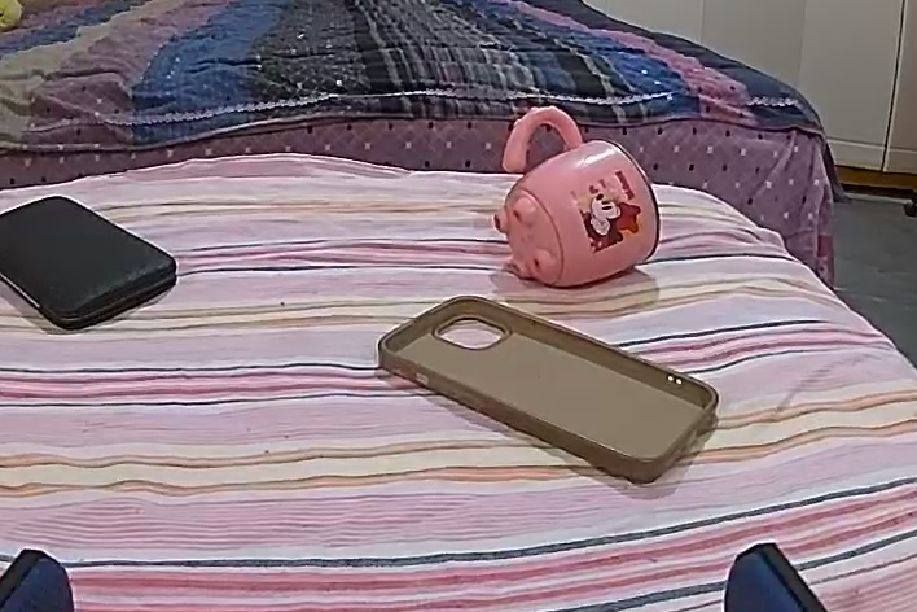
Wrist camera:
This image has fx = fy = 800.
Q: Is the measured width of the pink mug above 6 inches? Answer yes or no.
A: No
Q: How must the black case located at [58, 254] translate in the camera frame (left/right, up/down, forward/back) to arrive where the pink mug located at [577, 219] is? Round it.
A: Right by 12 inches, up by 1 inch, back by 1 inch
